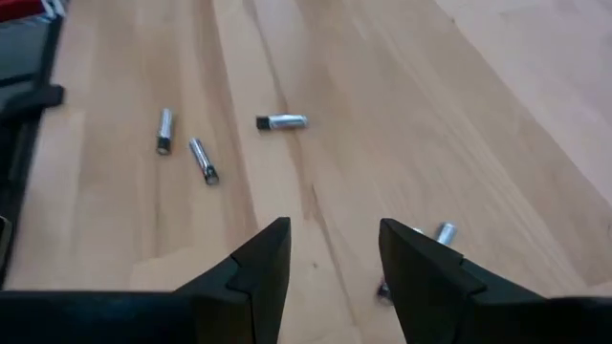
If I'm looking through this camera, how far away is the small silvery cylindrical battery near (164, 134)? Tell me briefly. -> Roughly 26.7 cm from the viewpoint.
Where's the small silvery cylindrical battery near (164, 134) relative to the claw, left or right? Tell me briefly. -> Left, that's it.
